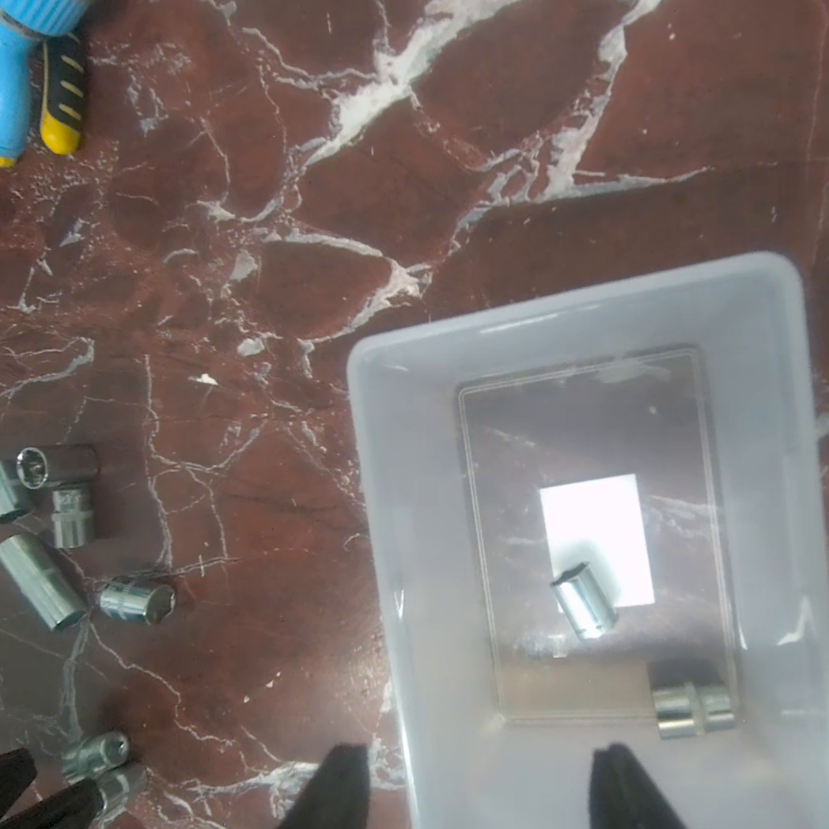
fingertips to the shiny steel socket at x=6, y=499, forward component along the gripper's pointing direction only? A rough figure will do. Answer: Approx. 6 inches.
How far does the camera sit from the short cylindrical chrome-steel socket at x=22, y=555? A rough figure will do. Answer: Depth: 10 inches.
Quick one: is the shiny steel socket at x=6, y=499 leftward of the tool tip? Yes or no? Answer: Yes
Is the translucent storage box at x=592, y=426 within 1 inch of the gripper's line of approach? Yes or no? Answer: No
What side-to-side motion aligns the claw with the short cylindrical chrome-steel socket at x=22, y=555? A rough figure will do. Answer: I'd say 9 inches to the left.
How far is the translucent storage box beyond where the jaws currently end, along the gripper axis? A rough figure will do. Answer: Something like 5 inches.
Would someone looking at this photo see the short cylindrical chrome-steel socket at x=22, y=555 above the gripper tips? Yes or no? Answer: Yes.
